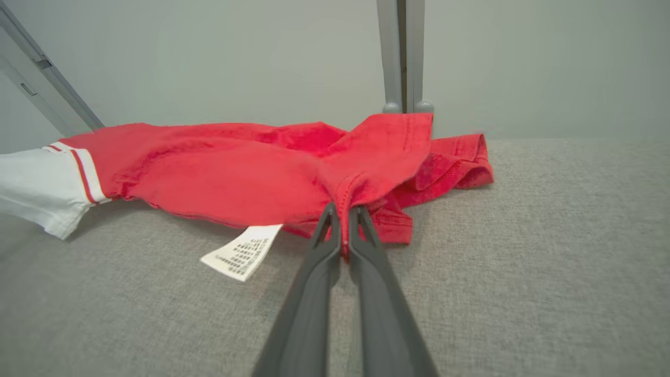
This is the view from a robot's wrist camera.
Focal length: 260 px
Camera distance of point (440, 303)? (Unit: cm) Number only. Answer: 14.4
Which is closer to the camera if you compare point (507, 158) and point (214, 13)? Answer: point (507, 158)
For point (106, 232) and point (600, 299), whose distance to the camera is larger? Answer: point (106, 232)
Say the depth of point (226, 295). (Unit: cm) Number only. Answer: 16.7
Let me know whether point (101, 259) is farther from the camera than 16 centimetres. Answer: yes
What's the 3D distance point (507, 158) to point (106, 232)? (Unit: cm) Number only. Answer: 37.9
